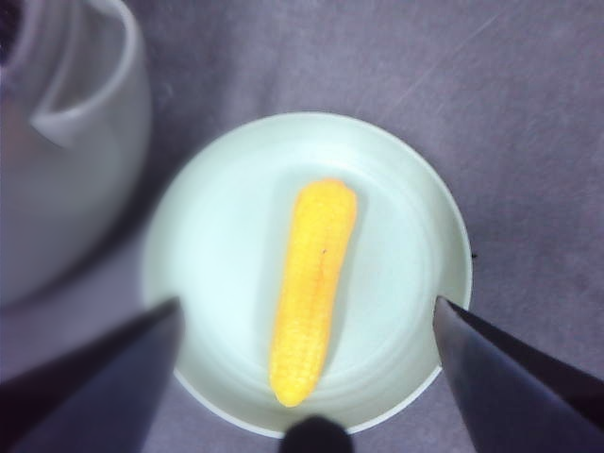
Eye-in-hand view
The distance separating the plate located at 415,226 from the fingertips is 17 centimeters.
